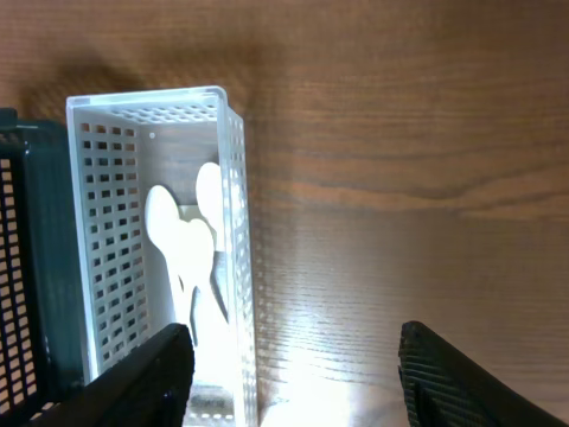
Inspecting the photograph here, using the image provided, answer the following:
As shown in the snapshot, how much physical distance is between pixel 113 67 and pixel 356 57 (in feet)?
0.754

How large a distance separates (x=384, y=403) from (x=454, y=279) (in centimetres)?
13.8

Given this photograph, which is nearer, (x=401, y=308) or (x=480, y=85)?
(x=480, y=85)

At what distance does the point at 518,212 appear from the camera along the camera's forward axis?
0.328 meters

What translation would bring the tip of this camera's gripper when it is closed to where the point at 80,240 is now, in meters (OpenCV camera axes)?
(-0.159, -0.014, 0.202)

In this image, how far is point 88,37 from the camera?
14.53 inches

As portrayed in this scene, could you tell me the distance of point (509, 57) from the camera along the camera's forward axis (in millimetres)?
315

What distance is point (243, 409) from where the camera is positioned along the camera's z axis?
301 millimetres

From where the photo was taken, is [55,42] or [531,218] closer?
[531,218]

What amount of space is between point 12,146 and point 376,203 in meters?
0.342

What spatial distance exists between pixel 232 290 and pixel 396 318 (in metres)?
0.167

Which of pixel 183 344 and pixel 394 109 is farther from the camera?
pixel 394 109

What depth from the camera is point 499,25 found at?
313mm

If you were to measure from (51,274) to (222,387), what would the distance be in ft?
0.689

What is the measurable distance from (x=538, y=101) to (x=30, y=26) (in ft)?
1.559

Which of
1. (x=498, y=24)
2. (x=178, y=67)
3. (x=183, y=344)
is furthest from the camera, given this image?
(x=178, y=67)

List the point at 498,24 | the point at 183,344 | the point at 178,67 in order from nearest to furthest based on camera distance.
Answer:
the point at 183,344, the point at 498,24, the point at 178,67

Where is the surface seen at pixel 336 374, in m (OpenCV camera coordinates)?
(0.050, 0.156, 0.372)

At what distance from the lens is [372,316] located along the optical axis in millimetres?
359

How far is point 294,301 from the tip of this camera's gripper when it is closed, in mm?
279

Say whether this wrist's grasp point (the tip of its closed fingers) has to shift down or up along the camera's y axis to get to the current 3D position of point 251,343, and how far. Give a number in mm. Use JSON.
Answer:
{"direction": "down", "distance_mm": 89}

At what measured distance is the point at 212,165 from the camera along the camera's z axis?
352 mm

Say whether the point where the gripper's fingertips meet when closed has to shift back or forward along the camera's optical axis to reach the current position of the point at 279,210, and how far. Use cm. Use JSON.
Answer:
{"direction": "forward", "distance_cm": 26.6}

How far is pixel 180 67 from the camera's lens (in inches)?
14.13

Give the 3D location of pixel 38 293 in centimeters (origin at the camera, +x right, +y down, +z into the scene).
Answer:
(-25.5, 8.3, 40.0)

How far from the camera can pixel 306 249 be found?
36.2cm

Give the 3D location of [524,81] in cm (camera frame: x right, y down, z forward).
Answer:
(20.1, -11.0, 31.6)
